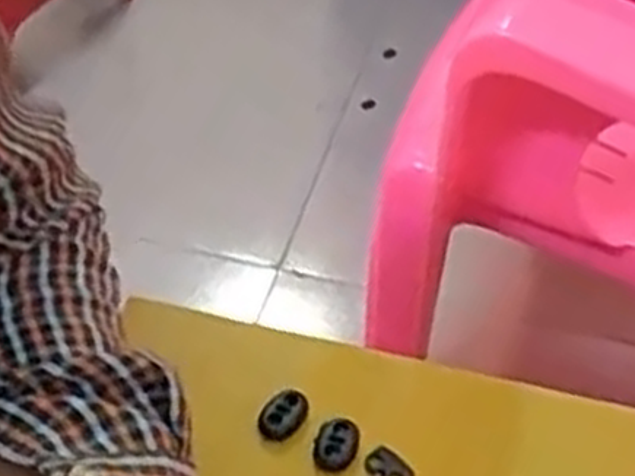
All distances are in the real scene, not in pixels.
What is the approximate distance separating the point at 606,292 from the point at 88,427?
0.71 metres

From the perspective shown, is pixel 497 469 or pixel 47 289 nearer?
pixel 47 289

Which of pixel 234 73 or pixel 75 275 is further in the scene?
pixel 234 73

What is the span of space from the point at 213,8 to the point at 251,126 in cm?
20.2

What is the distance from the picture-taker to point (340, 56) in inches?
63.67

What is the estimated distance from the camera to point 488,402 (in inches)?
16.69

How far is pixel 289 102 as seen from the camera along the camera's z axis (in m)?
1.65

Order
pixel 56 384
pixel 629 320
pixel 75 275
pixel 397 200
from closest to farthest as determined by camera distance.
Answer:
pixel 56 384 < pixel 75 275 < pixel 397 200 < pixel 629 320

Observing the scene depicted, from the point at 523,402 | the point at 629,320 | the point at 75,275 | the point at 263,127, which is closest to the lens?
the point at 75,275

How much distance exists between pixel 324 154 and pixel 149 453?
4.223 feet

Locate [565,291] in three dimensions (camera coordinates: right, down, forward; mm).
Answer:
(222, 48, 998)

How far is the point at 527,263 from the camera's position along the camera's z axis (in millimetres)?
1018

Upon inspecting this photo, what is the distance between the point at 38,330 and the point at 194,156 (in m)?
1.38

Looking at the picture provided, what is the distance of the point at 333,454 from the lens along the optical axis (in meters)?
0.41

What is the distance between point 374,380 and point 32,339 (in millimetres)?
134

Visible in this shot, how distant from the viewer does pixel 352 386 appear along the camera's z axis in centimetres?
42.6

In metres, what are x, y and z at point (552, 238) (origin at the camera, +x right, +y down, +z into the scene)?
(0.154, 0.000, 0.731)

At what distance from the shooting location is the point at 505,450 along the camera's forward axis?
0.41m

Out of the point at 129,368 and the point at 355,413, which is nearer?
the point at 129,368

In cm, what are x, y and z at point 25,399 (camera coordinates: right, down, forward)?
(-8.8, 4.8, 33.8)

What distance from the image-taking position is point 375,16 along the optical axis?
1.58 metres

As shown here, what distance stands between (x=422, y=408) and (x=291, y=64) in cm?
128.4

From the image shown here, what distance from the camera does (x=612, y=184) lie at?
0.79 metres
